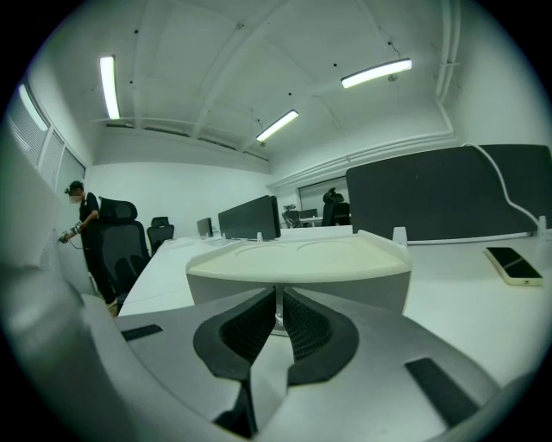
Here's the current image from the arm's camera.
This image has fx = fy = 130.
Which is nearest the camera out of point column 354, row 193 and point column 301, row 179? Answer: Point column 354, row 193
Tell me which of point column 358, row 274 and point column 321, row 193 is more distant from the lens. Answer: Point column 321, row 193
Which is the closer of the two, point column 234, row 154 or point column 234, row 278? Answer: Point column 234, row 278
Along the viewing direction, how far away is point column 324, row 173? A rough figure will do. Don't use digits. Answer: Three hundred thirty-seven centimetres
